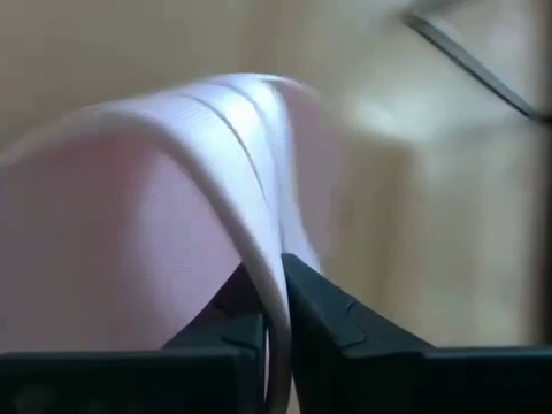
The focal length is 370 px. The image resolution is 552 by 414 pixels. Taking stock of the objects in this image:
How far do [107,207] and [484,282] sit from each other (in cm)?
28.1

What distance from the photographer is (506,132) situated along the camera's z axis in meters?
0.33

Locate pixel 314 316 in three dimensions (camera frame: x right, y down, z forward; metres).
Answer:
(0.007, 0.021, 0.073)

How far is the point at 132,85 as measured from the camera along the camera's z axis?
0.14 m

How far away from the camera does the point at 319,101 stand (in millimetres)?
202

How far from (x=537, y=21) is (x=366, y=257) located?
0.34 meters

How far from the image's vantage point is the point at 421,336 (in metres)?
0.24

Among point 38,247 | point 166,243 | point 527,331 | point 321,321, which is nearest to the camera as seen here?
point 321,321

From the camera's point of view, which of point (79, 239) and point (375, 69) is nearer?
point (79, 239)

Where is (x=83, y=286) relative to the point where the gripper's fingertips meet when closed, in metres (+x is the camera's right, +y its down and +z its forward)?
(-0.066, 0.008, 0.011)

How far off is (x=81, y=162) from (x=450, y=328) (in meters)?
0.25

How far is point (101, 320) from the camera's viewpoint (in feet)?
0.41

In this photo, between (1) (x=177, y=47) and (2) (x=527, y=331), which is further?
(2) (x=527, y=331)

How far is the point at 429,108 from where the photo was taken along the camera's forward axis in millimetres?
266

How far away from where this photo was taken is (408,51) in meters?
0.26

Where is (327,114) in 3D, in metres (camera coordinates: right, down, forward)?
(0.027, -0.050, 0.205)

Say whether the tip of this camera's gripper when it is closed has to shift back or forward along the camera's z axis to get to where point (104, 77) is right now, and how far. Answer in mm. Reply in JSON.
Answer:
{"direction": "forward", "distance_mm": 24}

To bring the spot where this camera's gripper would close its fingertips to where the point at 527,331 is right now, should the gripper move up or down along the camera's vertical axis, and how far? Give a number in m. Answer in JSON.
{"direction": "down", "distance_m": 0.087}

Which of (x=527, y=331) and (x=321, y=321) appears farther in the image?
(x=527, y=331)

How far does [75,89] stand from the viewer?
0.13 meters

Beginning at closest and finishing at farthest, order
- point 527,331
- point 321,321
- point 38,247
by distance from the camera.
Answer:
point 321,321 → point 38,247 → point 527,331

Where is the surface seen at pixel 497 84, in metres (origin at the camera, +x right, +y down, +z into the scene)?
(0.185, -0.103, 0.328)

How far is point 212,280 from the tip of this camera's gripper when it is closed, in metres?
0.05

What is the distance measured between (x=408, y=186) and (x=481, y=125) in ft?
0.36

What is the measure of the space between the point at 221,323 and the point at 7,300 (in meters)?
0.09

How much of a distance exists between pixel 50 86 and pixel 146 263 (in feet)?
0.23

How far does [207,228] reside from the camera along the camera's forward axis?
0.15m
